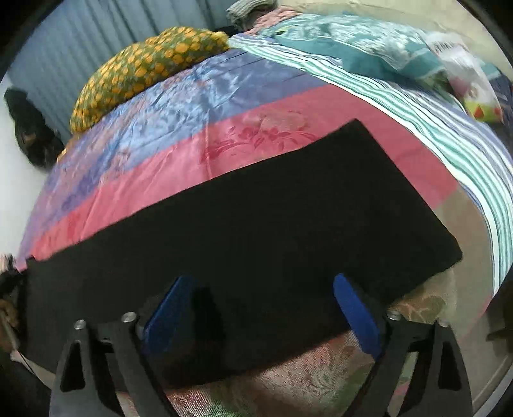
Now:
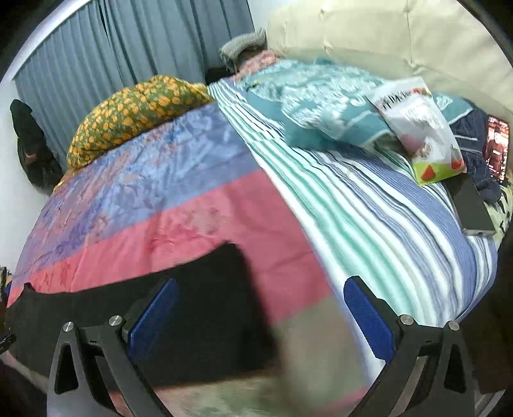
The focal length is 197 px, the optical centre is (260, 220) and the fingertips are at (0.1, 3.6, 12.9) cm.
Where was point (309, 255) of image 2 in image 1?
[424, 150]
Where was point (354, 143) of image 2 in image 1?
[415, 74]
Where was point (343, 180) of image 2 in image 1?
[415, 101]
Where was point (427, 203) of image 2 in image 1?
[486, 133]
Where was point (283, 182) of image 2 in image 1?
[361, 94]
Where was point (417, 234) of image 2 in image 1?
[493, 153]
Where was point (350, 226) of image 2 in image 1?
[441, 136]
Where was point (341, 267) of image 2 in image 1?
[453, 164]
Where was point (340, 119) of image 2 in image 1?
[405, 49]
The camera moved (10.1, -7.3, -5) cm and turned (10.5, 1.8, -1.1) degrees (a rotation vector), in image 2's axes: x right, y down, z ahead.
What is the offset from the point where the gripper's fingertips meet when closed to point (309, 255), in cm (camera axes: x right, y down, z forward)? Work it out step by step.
In image 1: (424, 150)
Lens distortion: too large to triangulate
Estimated depth ≈ 19.3 cm
Right of the camera ≈ 5.0 cm
Down from the camera ≈ 3.6 cm
Offset = (right, down, depth) - fingertips = (5.0, 3.6, 19.3) - (0.1, 3.6, 12.9) = (4.9, 0.0, 6.4) cm
If I closed now, would that point be between the fingertips? no
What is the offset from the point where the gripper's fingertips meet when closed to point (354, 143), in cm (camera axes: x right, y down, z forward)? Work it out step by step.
In image 1: (415, 74)
Lens distortion: too large to triangulate
Estimated depth ≈ 26.6 cm
Right of the camera ≈ 14.7 cm
Down from the camera ≈ -12.0 cm
Offset = (right, down, depth) - fingertips = (14.7, -12.0, 26.6) - (0.1, 3.6, 12.9) = (14.6, -15.6, 13.7) cm
If I closed now, would that point be between the fingertips? no
